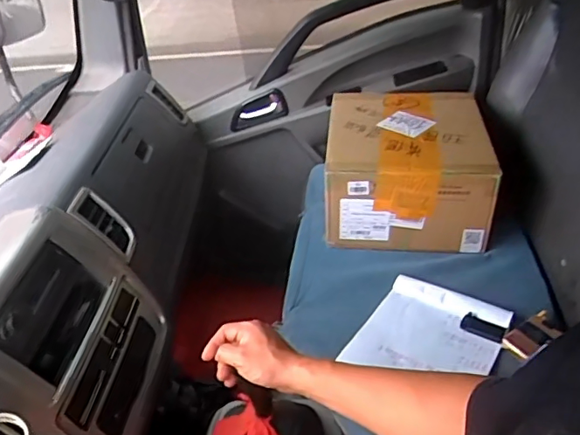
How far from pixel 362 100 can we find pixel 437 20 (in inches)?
11.18

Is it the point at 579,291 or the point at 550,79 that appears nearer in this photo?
the point at 579,291

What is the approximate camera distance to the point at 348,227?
107.7 cm

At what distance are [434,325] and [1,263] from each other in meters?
0.677

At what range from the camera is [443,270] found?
102.9 centimetres

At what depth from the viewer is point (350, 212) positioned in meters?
1.055

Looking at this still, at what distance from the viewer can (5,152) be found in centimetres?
124.2

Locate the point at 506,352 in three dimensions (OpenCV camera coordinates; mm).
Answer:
(349, 218, 865)

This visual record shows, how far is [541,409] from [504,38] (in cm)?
109.1

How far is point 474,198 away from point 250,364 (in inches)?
22.57

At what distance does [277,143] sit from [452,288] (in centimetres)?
63.7

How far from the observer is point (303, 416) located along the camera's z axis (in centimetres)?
79.9

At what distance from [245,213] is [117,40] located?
568mm

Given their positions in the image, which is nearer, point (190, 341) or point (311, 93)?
point (311, 93)

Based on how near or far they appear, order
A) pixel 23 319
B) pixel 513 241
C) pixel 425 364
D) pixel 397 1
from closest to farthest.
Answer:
pixel 23 319
pixel 425 364
pixel 513 241
pixel 397 1

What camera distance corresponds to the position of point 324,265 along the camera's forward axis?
3.496 ft

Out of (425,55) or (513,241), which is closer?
(513,241)

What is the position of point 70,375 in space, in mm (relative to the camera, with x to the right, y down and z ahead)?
(-296, 212, 721)

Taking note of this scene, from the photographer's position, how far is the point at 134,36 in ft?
4.325

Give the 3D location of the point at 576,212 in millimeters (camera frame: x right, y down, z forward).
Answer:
(514, -9, 962)

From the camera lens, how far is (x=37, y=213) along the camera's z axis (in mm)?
794

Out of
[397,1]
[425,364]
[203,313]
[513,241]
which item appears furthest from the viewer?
[203,313]

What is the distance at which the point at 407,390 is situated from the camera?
1.973 ft
